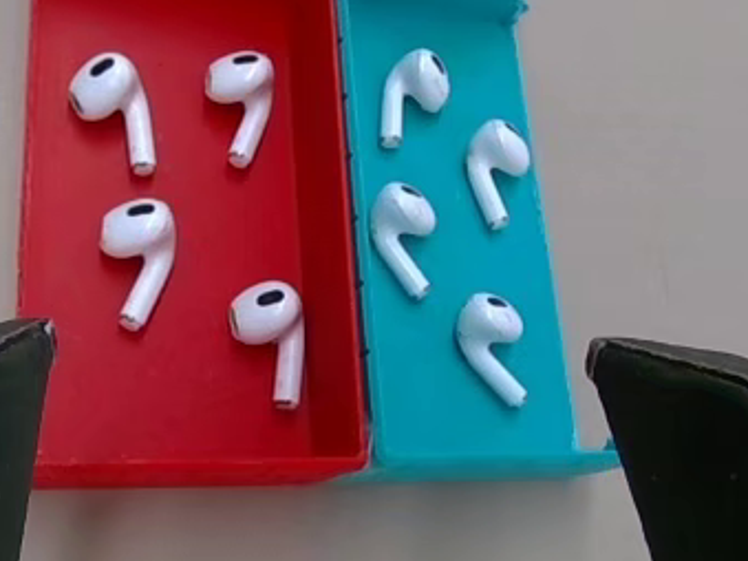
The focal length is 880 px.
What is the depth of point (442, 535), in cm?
21.6
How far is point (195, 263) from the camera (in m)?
0.219
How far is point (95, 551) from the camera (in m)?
0.192
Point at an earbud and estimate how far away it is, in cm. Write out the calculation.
Position in the image: (107, 89)
Edge pixels: (83, 66), (153, 139)
Apparent span = √((153 − 83)² + (139 − 66)²) = 101 px
Actual span ≈ 2.5 cm
Distance from the camera = focal length × actual span / apparent span = 880 × 2.5 / 101 = 21.8 cm
